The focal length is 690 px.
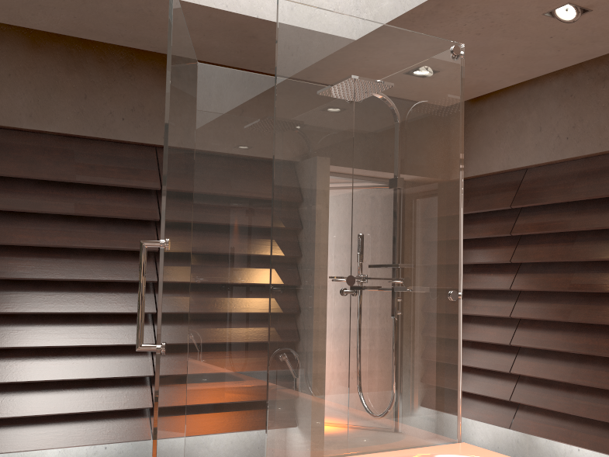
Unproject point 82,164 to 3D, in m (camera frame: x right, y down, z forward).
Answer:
(-1.31, -0.37, 4.10)

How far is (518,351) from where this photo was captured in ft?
15.4

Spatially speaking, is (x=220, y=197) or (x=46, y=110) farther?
(x=46, y=110)

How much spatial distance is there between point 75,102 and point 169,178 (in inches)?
76.3

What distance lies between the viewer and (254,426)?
3.37 meters

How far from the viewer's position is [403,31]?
9.30 ft

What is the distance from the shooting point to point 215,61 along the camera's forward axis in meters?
4.27

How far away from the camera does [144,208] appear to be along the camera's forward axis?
4.24 metres

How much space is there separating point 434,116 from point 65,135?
234 cm

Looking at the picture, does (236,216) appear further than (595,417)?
No

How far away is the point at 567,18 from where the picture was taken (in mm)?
3394

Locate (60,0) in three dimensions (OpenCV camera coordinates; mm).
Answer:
(-1187, -1112, 3409)

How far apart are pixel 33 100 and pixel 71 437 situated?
195cm

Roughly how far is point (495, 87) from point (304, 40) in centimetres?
240

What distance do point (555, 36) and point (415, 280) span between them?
1763 millimetres

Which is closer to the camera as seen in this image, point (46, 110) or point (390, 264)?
point (390, 264)

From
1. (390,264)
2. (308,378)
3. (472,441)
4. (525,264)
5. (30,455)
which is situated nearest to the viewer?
(308,378)

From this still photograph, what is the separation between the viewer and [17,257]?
391 centimetres

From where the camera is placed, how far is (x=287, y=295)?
251 centimetres

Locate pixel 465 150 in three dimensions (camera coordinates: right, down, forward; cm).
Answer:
(125, -61, 531)

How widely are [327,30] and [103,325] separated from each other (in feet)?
7.69

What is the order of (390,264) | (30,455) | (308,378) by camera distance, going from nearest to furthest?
1. (308,378)
2. (390,264)
3. (30,455)

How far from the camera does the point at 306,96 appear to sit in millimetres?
2599
